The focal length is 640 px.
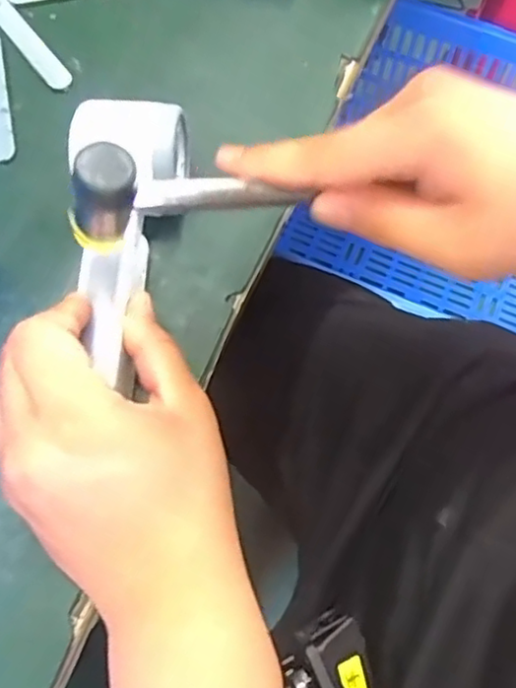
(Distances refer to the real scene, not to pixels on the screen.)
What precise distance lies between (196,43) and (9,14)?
12.4 cm

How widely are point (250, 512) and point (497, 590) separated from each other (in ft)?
1.10

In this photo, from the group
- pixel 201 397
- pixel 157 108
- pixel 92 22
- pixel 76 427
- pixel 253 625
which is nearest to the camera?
pixel 76 427

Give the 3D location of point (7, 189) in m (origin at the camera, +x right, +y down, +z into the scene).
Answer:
(-0.145, -0.090, 0.379)

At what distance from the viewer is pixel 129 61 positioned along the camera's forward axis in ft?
1.34

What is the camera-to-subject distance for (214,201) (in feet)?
0.90

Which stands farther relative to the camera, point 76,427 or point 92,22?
point 92,22

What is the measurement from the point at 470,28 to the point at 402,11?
9.8cm

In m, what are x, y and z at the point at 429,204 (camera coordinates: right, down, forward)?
(0.070, -0.057, 0.259)

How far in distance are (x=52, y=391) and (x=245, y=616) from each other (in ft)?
0.40

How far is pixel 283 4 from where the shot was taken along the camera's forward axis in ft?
1.41

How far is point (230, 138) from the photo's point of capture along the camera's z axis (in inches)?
15.26

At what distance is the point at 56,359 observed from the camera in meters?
0.25

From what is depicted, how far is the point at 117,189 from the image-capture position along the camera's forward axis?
0.785 ft

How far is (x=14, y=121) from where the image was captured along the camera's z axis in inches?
15.48

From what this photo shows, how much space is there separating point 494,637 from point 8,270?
0.30 metres

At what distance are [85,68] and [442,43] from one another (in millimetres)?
681

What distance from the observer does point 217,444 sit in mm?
289

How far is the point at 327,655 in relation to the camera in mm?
278

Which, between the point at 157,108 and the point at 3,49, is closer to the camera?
the point at 157,108

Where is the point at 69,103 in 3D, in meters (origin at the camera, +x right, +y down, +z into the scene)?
(-0.116, -0.149, 0.401)

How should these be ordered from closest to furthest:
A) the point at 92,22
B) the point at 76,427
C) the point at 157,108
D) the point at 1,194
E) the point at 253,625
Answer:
the point at 76,427
the point at 253,625
the point at 157,108
the point at 1,194
the point at 92,22

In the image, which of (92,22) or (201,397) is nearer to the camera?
(201,397)
